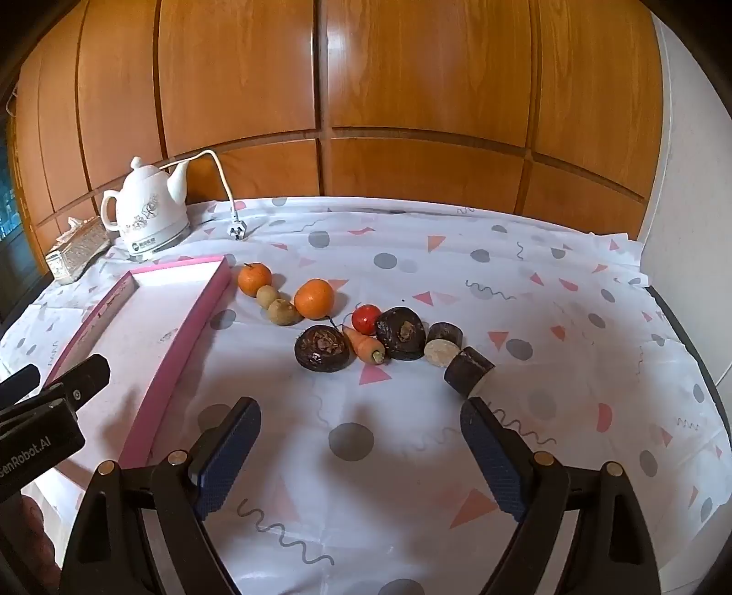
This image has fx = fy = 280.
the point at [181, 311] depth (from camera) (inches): 11
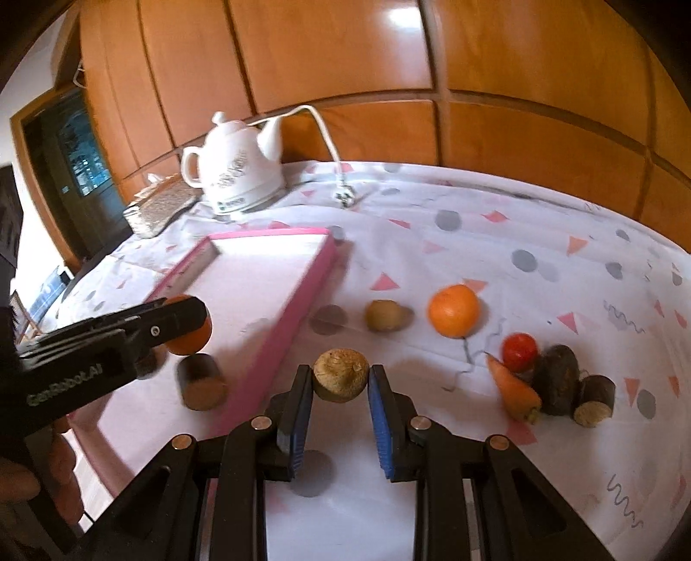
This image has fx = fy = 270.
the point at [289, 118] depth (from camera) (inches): 17
